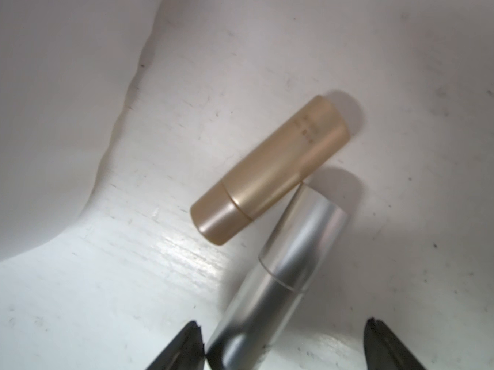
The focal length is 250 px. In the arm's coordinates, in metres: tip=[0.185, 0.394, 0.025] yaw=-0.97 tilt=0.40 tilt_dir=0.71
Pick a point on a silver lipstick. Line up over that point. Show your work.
Silver lipstick: at (273, 280)
Where the gripper would land: (285, 333)
Error right in the picture ≈ -0.004 m
Error up in the picture ≈ 0.022 m
Picture right, in the arm's axes = (cos(yaw), sin(yaw)) = (cos(-0.97), sin(-0.97)) = (0.565, -0.825)
Picture up, in the arm's axes = (-sin(yaw), cos(yaw)) = (0.825, 0.565)
Move = error right · picture right + error up · picture up = -0.004 · (0.565, -0.825) + 0.022 · (0.825, 0.565) = (0.016, 0.016) m
New position = tip + move = (0.185, 0.394) + (0.016, 0.016) = (0.201, 0.410) m
Length of the move = √(0.016² + 0.016²) = 0.023 m
Lined up to begin with (within 0.02 m)? 0.023 ≥ 0.02, so no
